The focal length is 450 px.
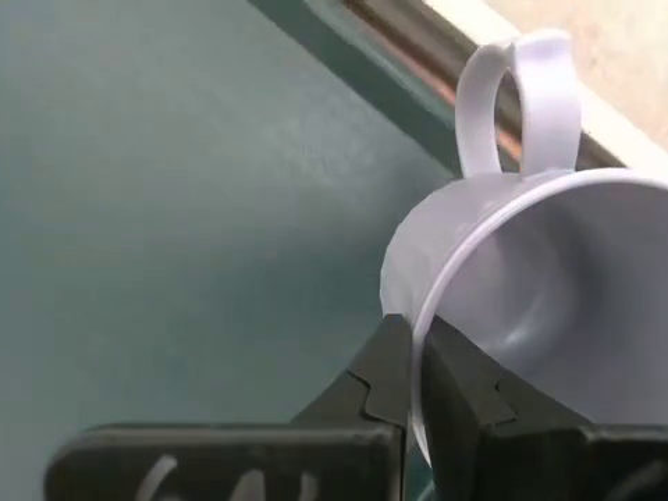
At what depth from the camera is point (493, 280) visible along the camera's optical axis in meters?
0.15

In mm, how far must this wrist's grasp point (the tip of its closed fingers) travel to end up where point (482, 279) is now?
51

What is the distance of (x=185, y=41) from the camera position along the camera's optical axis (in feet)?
0.75

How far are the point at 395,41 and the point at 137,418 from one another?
0.743ft

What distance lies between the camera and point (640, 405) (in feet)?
0.38

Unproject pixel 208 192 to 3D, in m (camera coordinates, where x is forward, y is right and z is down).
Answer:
(0.232, -0.062, -0.029)

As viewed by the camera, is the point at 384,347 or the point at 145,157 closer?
the point at 384,347

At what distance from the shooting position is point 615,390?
0.12 meters

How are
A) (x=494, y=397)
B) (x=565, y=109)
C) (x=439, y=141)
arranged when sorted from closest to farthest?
1. (x=494, y=397)
2. (x=565, y=109)
3. (x=439, y=141)

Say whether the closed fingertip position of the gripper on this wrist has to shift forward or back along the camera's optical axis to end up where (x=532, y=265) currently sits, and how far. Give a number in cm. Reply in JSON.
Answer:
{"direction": "forward", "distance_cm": 3.9}

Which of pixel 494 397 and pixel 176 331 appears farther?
pixel 176 331

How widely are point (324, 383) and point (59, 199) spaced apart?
161mm

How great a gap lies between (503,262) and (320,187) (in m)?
0.11

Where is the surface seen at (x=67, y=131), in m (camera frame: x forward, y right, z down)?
(0.231, -0.130, -0.058)

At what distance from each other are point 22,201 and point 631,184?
0.846 ft

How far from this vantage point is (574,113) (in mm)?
97

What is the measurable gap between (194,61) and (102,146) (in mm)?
62

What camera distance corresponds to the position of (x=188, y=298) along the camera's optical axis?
0.769 ft

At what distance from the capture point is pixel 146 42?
0.23 metres

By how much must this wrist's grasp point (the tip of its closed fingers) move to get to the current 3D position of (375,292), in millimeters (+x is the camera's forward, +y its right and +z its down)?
(126, 3, 3)

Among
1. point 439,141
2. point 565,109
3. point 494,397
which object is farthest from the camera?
point 439,141

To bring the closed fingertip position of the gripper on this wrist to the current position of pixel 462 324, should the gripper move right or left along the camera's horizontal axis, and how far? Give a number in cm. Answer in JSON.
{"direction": "right", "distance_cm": 2.5}

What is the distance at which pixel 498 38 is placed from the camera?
21.7 cm

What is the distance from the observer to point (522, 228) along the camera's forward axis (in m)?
0.14

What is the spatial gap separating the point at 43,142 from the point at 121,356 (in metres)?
0.11

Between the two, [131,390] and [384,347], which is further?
[131,390]

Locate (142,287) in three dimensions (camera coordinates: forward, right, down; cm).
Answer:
(23.4, -9.6, 1.9)
